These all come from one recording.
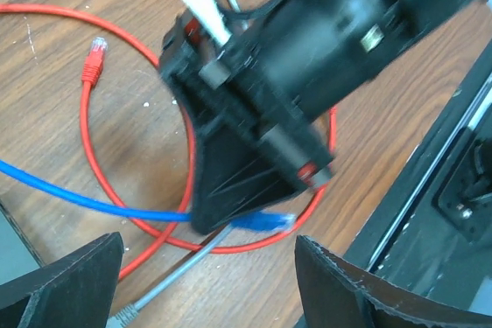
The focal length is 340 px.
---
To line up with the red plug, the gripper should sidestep left.
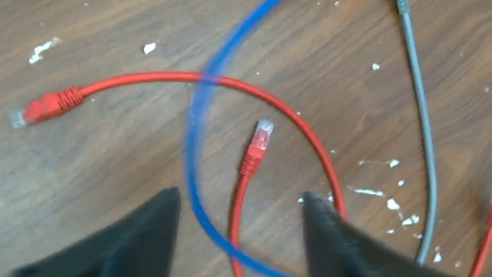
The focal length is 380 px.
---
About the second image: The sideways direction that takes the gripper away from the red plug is right.
